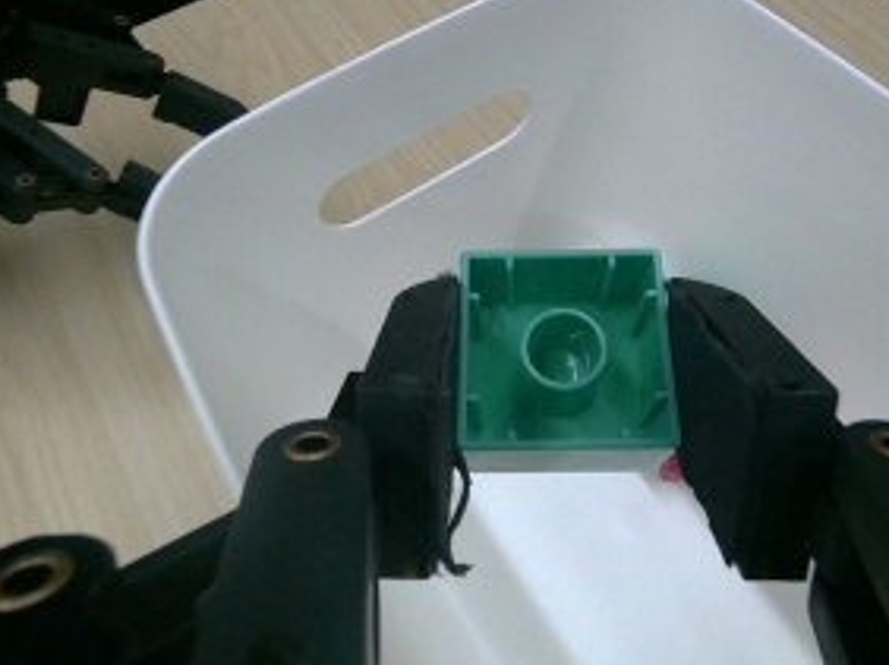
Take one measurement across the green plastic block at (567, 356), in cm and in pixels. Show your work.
Real size ≈ 3.2 cm
Opposite edges: (567, 250), (567, 468)
Size in pixels = 468 - 250 = 218 px
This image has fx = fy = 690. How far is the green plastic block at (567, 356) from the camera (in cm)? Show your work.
Depth = focal length × real size / size in pixels = 690 × 3.2 / 218 = 10.1 cm
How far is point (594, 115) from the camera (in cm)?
26.0
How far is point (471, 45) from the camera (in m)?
0.209
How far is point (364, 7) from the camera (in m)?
0.427
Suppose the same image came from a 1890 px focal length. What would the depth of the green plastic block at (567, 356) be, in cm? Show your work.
Depth = focal length × real size / size in pixels = 1890 × 3.2 / 218 = 27.7 cm
